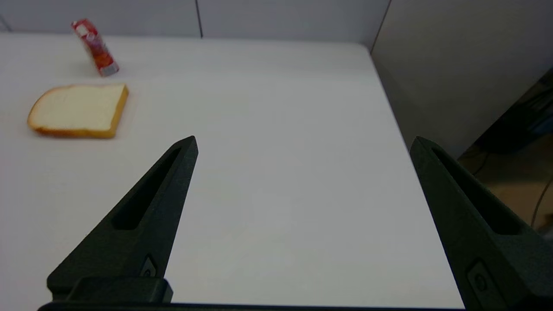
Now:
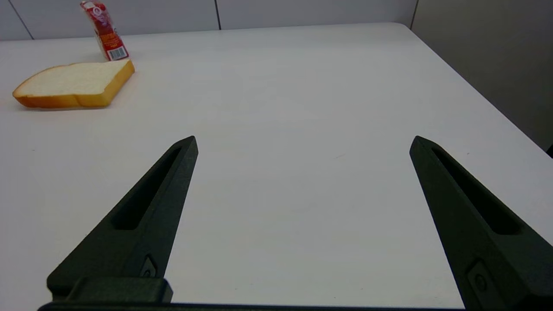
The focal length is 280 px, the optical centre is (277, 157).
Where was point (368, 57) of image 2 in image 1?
[329, 92]
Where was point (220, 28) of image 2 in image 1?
[202, 35]
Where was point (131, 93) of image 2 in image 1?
[131, 122]
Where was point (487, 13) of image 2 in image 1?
[435, 43]
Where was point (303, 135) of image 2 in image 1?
[270, 181]
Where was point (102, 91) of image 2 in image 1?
[109, 127]
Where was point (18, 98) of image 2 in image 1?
[33, 128]
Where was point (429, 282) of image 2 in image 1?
[331, 297]
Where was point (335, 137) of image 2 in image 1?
[292, 184]
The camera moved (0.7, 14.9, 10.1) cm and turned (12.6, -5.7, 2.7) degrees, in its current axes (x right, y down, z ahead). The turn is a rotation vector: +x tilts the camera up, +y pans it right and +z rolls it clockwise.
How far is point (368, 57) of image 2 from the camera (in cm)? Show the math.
Match in image 1: (329, 92)
Lens distortion: small
With the camera's turn undone = (329, 92) rotated by (-12.6, 5.7, -2.7) degrees = (355, 151)
Parallax in y = 151 - 57 = 94 px
Pixels from centre = 151 - 157 = -6 px
Depth = (focal length * move down - pixels from centre * move ahead) / parallax = (280 * 14.9 - (-6) * 10.1) / 94 = (4172 - (-60.6)) / 94 = 4232.6 / 94 = 45.0 cm
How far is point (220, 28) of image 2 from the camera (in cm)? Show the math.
Match in image 1: (202, 35)
Lens distortion: small
With the camera's turn undone = (202, 35) rotated by (-12.6, 5.7, -2.7) degrees = (231, 107)
Parallax in y = 107 - 28 = 79 px
Pixels from centre = 107 - 157 = -50 px
Depth = (focal length * move down - pixels from centre * move ahead) / parallax = (280 * 14.9 - (-50) * 10.1) / 79 = (4172 - (-505)) / 79 = 4677 / 79 = 59.2 cm
